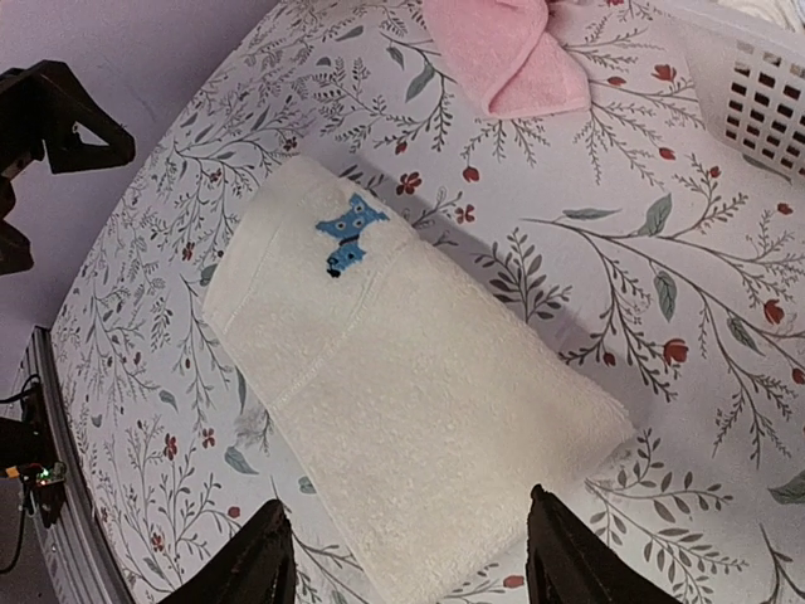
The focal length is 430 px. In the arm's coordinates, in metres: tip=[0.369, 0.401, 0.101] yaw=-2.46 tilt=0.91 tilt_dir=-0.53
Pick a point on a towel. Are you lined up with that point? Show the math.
Towel: pixel (423, 409)
Going straight down, the gripper lands at: (489, 494)
Error right in the image: about -0.028 m
Error up in the image: about 0.038 m
Image right, in the arm's axes = (cos(yaw), sin(yaw)) = (cos(-2.46), sin(-2.46)) = (-0.777, -0.630)
Image up, in the arm's axes = (-sin(yaw), cos(yaw)) = (0.630, -0.777)
Move = error right * image right + error up * image up = -0.028 * (-0.777, -0.630) + 0.038 * (0.630, -0.777) = (0.046, -0.012) m
New position = tip + move = (0.369, 0.401) + (0.046, -0.012) = (0.415, 0.389) m
Distance to move = sqrt(0.046^2 + (-0.012)^2) = 0.048 m
Lined up (within 0.02 m)? 0.048 >= 0.02, so no
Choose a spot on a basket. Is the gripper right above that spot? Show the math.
Basket: pixel (745, 59)
Going straight down, the gripper lands at: (489, 494)
Error right in the image: about 0.130 m
Error up in the image: about 0.127 m
Image right, in the arm's axes = (cos(yaw), sin(yaw)) = (cos(-2.46), sin(-2.46)) = (-0.777, -0.630)
Image up, in the arm's axes = (-sin(yaw), cos(yaw)) = (0.630, -0.777)
Move = error right * image right + error up * image up = 0.130 * (-0.777, -0.630) + 0.127 * (0.630, -0.777) = (-0.021, -0.181) m
New position = tip + move = (0.369, 0.401) + (-0.021, -0.181) = (0.348, 0.220) m
Distance to move = sqrt((-0.021)^2 + (-0.181)^2) = 0.182 m
Lined up (within 0.02 m)? 0.182 >= 0.02, so no
